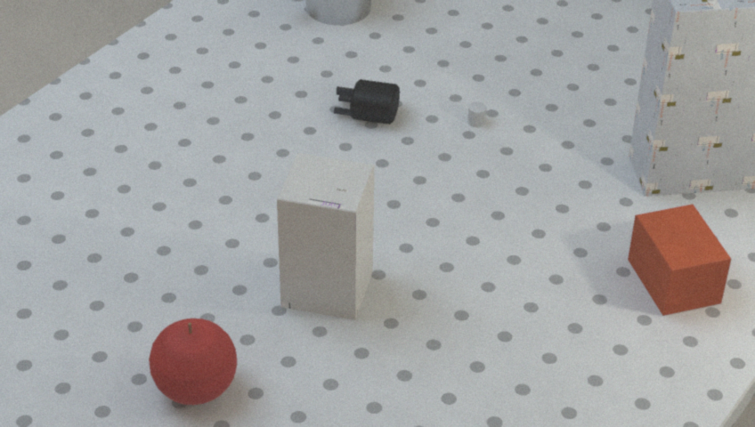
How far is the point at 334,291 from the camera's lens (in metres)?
1.317

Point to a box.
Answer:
(678, 259)

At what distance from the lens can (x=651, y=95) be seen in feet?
4.668

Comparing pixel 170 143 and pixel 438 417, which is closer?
pixel 438 417

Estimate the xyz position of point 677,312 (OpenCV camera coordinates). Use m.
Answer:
(0.266, 0.088, 1.347)

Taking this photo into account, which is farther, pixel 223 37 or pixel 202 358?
pixel 223 37

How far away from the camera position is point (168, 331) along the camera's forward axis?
48.62 inches

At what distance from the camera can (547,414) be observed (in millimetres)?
1255

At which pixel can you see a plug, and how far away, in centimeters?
(369,101), 153.0 centimeters

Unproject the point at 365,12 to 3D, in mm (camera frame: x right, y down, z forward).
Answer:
(-13, -223, 1694)

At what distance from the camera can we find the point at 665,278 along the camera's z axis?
1324mm

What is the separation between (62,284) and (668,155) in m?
0.574

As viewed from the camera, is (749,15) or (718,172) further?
(718,172)

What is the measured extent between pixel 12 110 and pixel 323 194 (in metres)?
0.447

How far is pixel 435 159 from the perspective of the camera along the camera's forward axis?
150.8 cm

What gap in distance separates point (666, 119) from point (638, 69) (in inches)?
9.09

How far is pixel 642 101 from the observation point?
145.4 centimetres

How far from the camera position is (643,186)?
1.471m

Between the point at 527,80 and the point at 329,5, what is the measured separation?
0.773 ft
